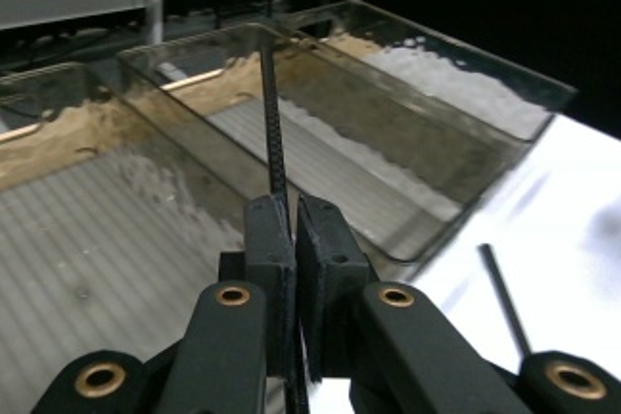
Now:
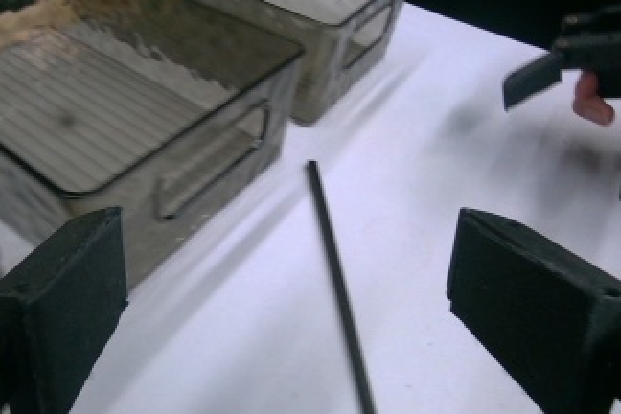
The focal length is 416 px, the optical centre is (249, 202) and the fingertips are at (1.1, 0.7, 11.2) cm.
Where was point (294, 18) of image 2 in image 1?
[490, 130]
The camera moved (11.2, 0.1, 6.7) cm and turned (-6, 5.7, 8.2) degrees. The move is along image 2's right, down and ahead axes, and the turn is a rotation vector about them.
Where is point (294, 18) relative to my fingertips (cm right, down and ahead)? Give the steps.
Match in image 1: (490, 130)
Lens distortion: small
Corrected for the turn = (490, 130) rotated by (6, -5.7, -8.2) degrees = (428, 59)
Disparity in x = 428 - 294 = 134 px
Pixels from centre = 428 - 249 = 179 px
Depth = (focal length · move right - pixels from centre · move ahead) / disparity = (416 · 11.2 - 179 · 6.7) / 134 = (4659.2 - 1199.3) / 134 = 3459.9 / 134 = 25.8 cm
Right of the camera = (x - centre x) · depth / focal length = (294 - 249) · 25.8 / 416 = 2.8 cm
Down from the camera = (y - centre y) · depth / focal length = (18 - 202) · 25.8 / 416 = -11.4 cm
From the fingertips = (right, down, depth) - fingertips = (2.8, -11.4, 25.8) - (1.1, 0.7, 11.2) = (1.7, -12.1, 14.6) cm
Would closing now pinch that exact spot? no
